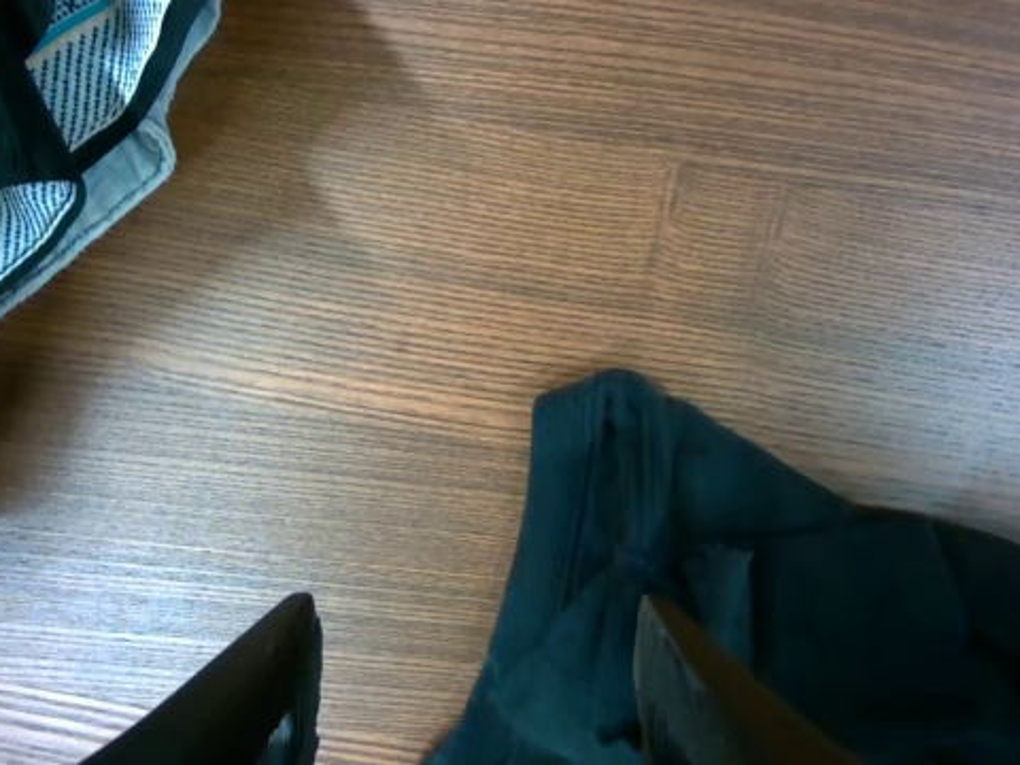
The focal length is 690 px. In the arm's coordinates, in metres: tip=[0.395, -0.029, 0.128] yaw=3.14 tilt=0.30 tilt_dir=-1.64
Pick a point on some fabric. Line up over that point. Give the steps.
Fabric: at (957, 649)
Going straight down, the gripper lands at: (472, 420)
Offset right in the picture ≈ 0.169 m
Offset up in the picture ≈ -0.080 m
Picture right, in the arm's axes = (cos(yaw), sin(yaw)) = (cos(3.14), sin(3.14)) = (-1.000, 0.002)
Picture up, in the arm's axes = (-sin(yaw), cos(yaw)) = (-0.002, -1.000)
Move = offset right · picture right + offset up · picture up = 0.169 · (-1.000, 0.002) + (-0.080) · (-0.002, -1.000) = (-0.169, 0.080) m
Target = tip + move = (0.395, -0.029) + (-0.169, 0.080) = (0.226, 0.051) m
Distance to move = √((-0.169)² + 0.080²) = 0.187 m
Already lined up (within 0.02 m)? 0.187 ≥ 0.02, so no
